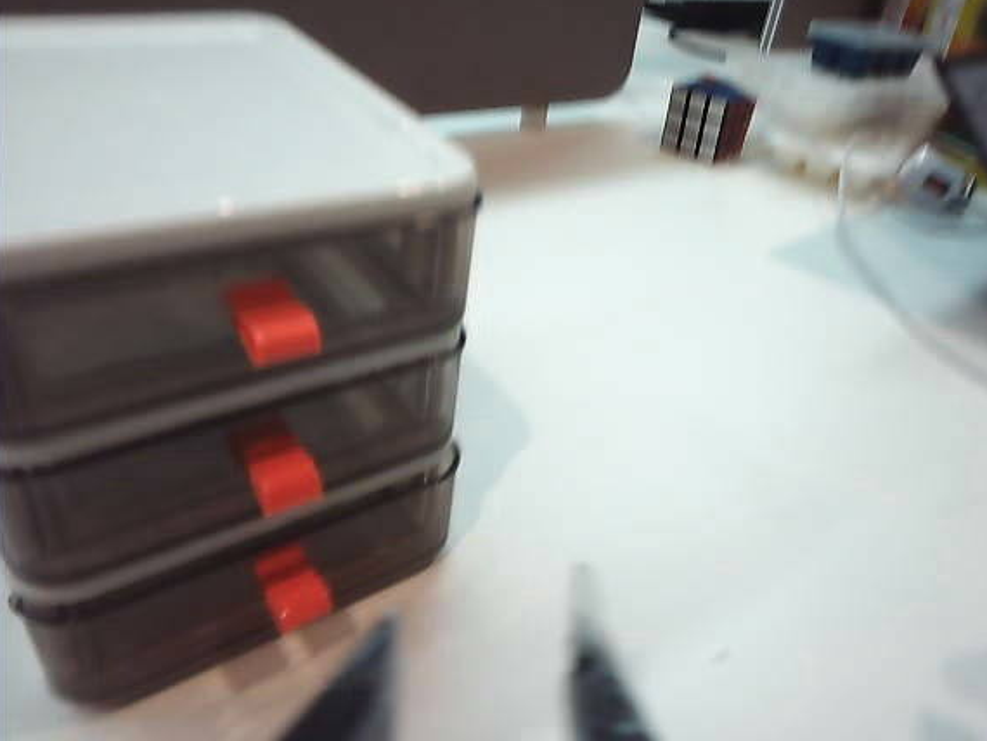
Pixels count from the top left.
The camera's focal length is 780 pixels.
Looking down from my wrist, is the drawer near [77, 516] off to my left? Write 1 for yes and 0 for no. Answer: 1
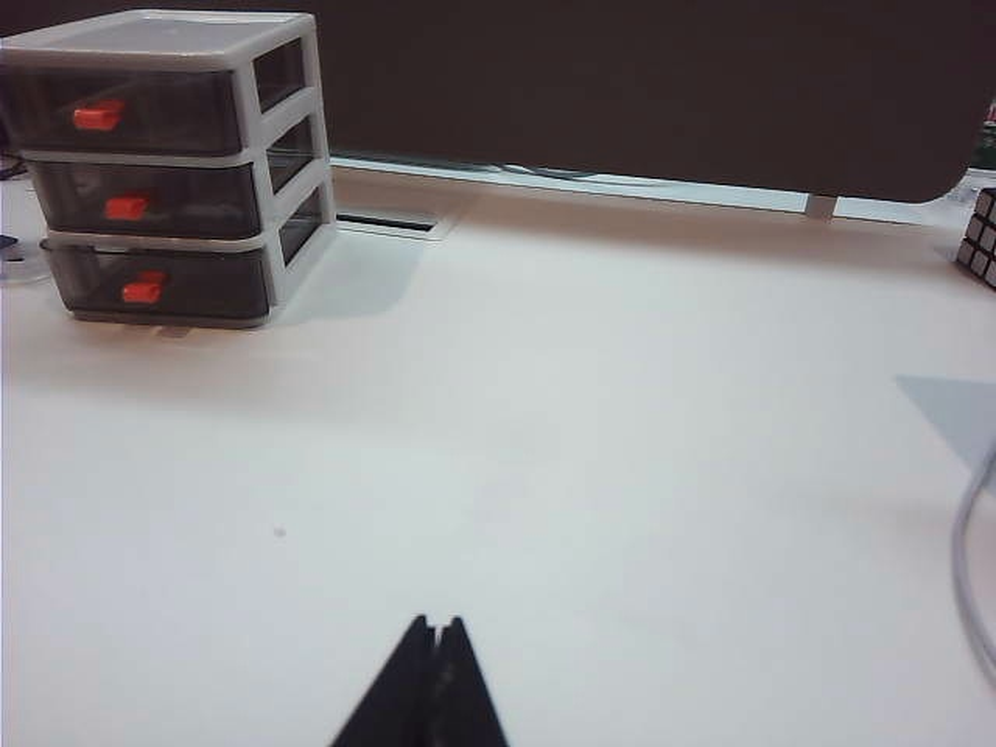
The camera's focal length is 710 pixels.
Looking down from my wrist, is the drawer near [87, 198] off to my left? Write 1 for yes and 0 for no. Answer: 1
